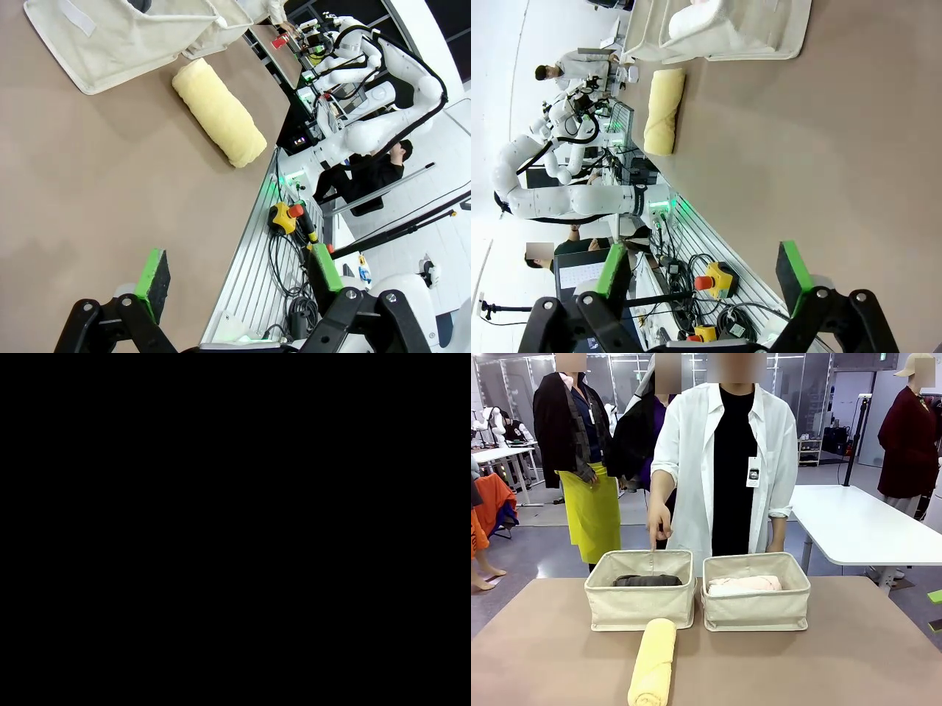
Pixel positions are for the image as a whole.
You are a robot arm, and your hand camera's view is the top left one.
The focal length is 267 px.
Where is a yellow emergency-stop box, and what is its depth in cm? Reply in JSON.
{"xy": [283, 217], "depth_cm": 80.4}
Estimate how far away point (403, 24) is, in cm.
279.8
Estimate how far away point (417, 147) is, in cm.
284.2
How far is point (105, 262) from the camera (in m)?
0.246
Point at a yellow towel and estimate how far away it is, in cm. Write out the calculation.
Location: (219, 111)
Edge pixels: (183, 67), (256, 157)
Size in pixels = √((256 − 183)² + (157 − 67)²) = 116 px
Actual size ≈ 21.1 cm
Distance from the camera = focal length × actual size ÷ size in pixels = 267 × 21.1 ÷ 116 = 48.6 cm
